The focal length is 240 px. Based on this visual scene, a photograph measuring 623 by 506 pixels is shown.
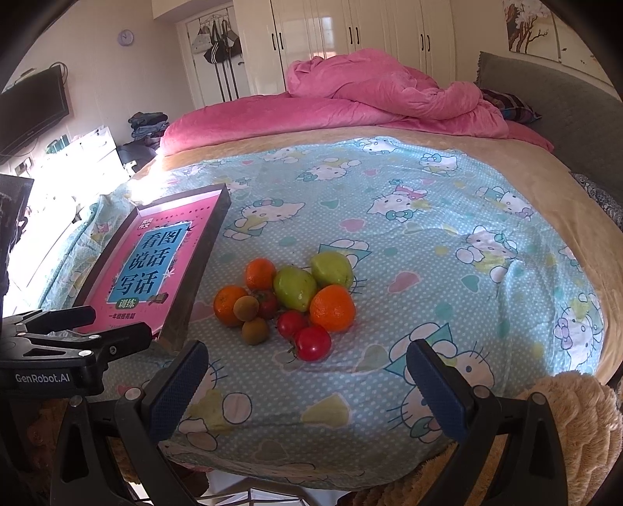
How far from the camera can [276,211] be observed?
365 mm

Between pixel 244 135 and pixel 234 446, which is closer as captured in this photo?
pixel 234 446

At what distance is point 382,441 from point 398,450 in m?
0.02

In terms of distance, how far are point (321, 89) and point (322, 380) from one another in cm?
98.4

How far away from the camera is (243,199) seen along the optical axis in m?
0.40

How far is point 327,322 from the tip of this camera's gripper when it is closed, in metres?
0.08

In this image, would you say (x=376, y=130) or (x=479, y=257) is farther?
(x=376, y=130)

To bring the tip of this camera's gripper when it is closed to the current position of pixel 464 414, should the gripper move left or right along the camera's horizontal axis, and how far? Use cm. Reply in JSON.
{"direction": "right", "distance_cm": 4.8}

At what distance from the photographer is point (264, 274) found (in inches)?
9.75

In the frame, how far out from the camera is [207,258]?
304 millimetres

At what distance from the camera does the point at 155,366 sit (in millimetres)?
205

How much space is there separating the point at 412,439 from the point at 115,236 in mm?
529

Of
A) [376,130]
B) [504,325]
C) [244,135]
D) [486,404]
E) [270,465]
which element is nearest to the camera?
[486,404]

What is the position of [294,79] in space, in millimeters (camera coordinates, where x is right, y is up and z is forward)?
(-59, 814, 764)

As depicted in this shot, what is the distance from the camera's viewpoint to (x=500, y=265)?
0.772 ft

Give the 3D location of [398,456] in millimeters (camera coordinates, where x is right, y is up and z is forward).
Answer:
(70, -144, 136)

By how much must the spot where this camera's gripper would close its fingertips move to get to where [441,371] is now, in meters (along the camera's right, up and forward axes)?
(0.049, -0.001, -0.054)

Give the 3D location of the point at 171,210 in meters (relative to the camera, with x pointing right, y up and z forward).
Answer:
(-0.270, 0.121, 0.403)

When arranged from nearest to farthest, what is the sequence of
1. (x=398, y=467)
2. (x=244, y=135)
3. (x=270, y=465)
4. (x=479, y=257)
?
(x=398, y=467) → (x=270, y=465) → (x=479, y=257) → (x=244, y=135)

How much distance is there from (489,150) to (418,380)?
2.725 ft

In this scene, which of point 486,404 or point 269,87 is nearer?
point 486,404

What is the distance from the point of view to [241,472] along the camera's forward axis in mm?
150

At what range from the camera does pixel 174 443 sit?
16.4 centimetres

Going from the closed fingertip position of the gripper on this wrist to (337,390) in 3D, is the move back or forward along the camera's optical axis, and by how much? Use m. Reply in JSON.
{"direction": "forward", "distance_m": 0.046}

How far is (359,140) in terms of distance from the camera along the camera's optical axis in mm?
518

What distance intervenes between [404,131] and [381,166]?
1.136ft

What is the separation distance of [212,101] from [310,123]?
300.1cm
